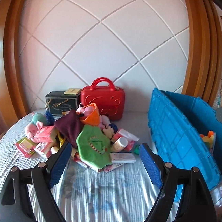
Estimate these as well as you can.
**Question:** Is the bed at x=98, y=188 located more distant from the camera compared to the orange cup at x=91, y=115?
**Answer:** no

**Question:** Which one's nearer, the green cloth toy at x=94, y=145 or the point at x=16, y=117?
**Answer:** the green cloth toy at x=94, y=145

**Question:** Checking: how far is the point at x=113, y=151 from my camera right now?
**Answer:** 0.472 m

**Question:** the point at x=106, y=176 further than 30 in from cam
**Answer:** no

